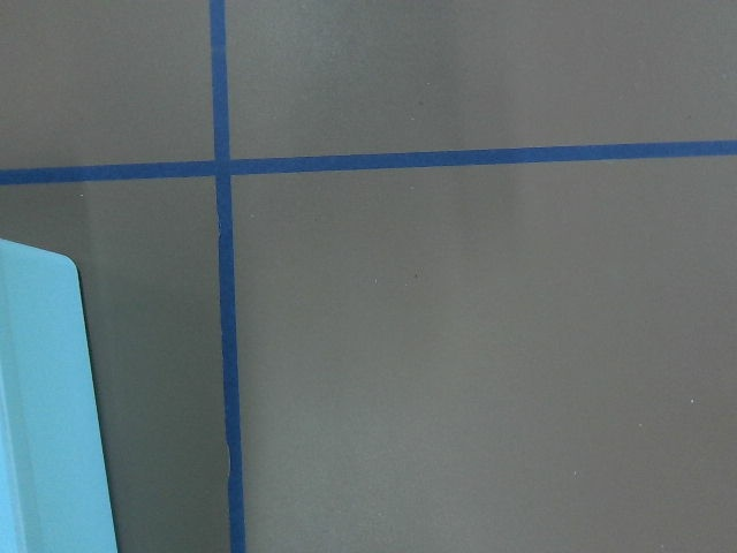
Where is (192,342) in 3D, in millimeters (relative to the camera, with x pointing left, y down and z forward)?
(116, 45, 352)

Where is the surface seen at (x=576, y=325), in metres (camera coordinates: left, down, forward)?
(-0.141, 0.034, 0.360)

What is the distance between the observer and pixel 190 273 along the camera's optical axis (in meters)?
0.35

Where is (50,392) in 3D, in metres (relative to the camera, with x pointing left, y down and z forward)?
(0.171, 0.063, 0.284)

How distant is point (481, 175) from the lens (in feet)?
1.17

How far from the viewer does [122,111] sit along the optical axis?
35.0 centimetres

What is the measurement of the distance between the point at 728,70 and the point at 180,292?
1.317 feet

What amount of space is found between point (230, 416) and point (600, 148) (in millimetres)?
307

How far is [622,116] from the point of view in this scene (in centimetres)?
36.0

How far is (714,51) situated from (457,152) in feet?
0.63

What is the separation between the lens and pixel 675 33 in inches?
14.24

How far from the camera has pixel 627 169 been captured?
0.36 meters

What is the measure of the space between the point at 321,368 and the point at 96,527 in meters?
0.16

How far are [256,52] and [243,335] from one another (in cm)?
18.9

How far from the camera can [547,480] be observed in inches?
14.15

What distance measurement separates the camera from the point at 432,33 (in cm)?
35.7

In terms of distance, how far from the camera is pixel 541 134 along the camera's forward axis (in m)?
0.36

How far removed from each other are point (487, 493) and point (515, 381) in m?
0.08
